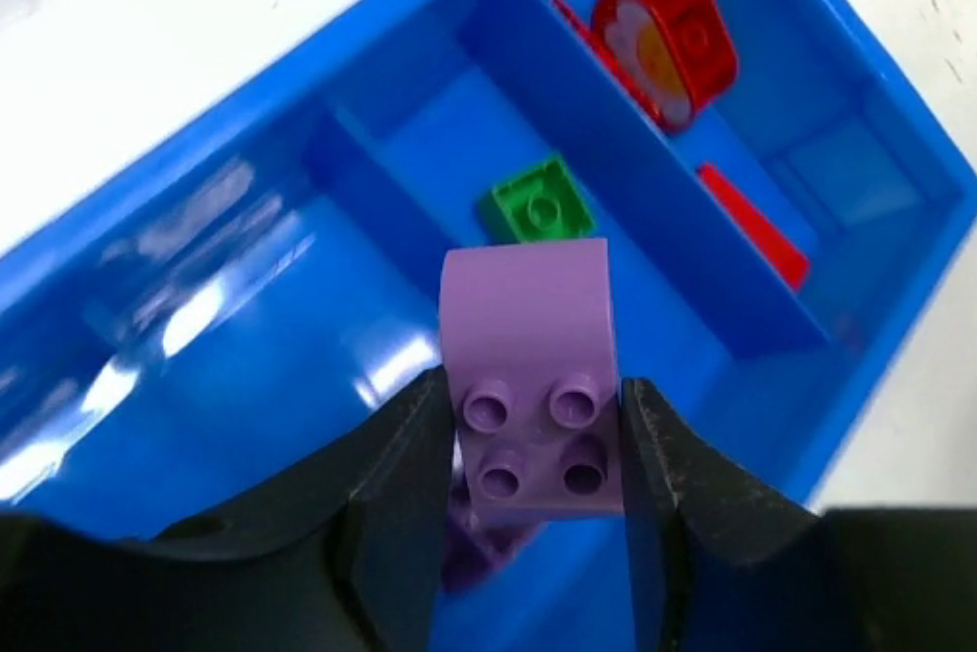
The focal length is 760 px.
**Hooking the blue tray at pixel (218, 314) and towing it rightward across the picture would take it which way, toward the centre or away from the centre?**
toward the centre

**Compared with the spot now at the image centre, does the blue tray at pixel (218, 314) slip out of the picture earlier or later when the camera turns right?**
earlier

